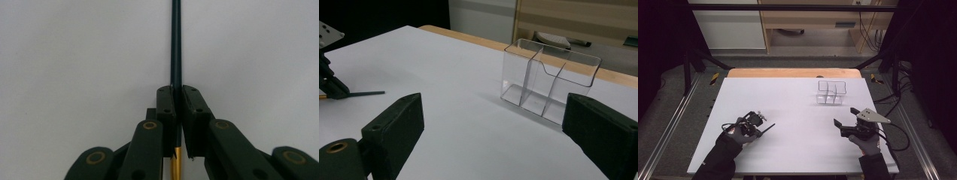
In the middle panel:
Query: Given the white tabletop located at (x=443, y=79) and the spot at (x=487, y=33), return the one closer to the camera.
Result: the white tabletop located at (x=443, y=79)
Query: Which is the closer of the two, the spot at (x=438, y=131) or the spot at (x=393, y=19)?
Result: the spot at (x=438, y=131)
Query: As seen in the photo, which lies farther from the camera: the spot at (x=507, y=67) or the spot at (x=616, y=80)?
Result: the spot at (x=616, y=80)
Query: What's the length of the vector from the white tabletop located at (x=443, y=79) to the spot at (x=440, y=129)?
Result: 0.140 m
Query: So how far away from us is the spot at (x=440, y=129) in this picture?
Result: 0.258 m
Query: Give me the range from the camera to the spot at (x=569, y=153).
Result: 0.225 m
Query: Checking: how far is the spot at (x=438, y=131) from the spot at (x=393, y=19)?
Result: 1.308 m
